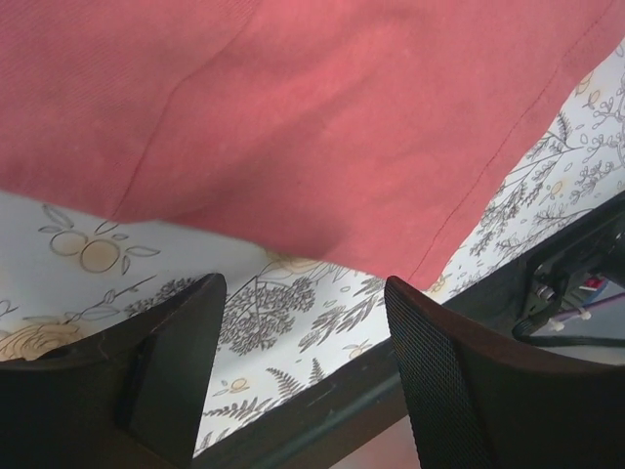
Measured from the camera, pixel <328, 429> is 26.5 centimeters away.
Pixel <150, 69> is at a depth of 10.2 centimeters.
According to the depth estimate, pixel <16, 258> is 11.2 centimeters from the camera.
